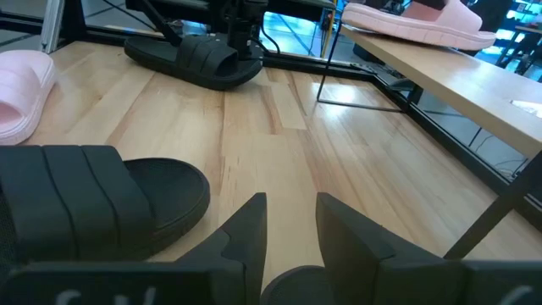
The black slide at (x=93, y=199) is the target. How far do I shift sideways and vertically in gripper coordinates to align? 12.7 cm to the left / 3.6 cm down
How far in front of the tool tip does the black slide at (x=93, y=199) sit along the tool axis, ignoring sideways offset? 6.3 cm
